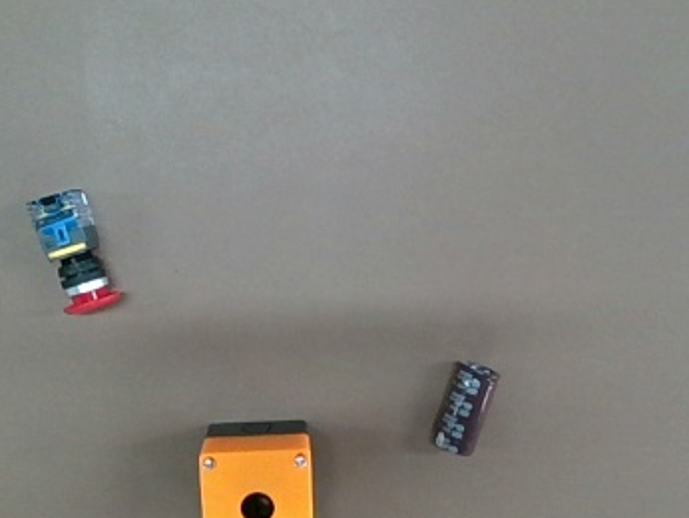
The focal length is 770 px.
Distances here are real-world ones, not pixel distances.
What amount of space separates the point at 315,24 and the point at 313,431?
0.28 metres

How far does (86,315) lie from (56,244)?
0.212 ft

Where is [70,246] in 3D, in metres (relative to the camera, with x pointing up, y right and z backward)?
(0.008, -0.175, -0.488)

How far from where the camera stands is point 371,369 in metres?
0.55

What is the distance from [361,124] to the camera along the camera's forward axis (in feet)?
1.74

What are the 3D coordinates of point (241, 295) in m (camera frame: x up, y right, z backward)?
(-0.026, -0.072, -0.537)

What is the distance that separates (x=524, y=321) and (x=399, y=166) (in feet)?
0.47

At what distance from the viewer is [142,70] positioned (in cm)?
51.5

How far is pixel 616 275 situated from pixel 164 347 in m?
0.33

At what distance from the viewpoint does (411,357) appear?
1.813ft

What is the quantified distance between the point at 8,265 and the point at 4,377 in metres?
0.08

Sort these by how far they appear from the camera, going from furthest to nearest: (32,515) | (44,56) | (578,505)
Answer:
(578,505) > (32,515) > (44,56)

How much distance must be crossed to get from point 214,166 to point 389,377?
0.632 feet

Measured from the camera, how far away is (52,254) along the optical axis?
48.7 centimetres

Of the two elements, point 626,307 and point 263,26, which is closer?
point 263,26

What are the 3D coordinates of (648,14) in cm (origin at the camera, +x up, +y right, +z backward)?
(16.5, 20.6, -54.0)

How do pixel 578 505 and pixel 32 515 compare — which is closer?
pixel 32 515

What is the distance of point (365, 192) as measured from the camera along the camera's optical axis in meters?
0.54

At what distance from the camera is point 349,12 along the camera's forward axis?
0.52 metres

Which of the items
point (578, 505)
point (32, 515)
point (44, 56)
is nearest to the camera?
point (44, 56)

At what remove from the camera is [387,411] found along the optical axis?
55.5cm

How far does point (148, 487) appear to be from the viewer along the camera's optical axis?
0.55 meters

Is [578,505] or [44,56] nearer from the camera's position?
[44,56]
